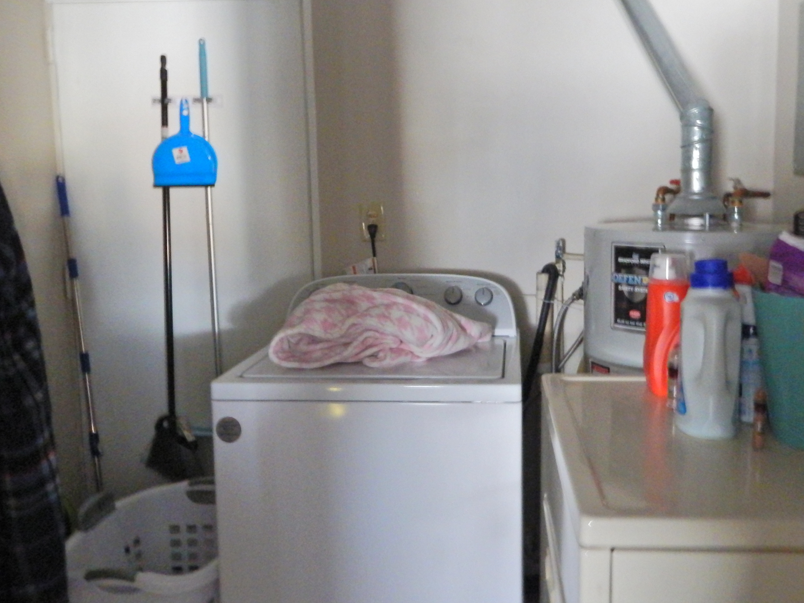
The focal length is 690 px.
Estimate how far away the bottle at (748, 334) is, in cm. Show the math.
Edges: (743, 265), (750, 423)
True size: about 29.1 cm
Size in the image = sqrt((750 - 743)^2 + (423 - 265)^2) = 158 px
Depth = focal length * true size / size in the image = 690 * 29.1 / 158 = 127.1 cm
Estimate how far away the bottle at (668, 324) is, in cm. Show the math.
Edges: (672, 252), (658, 396)
True size: about 30.0 cm
Size in the image = sqrt((672 - 658)^2 + (396 - 252)^2) = 145 px
Depth = focal length * true size / size in the image = 690 * 30.0 / 145 = 142.8 cm
